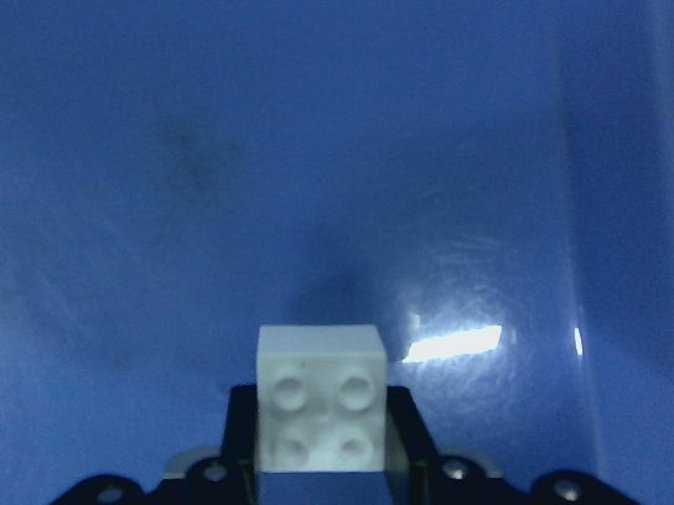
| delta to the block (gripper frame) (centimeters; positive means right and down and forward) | -0.3, -2.0, -2.6 |
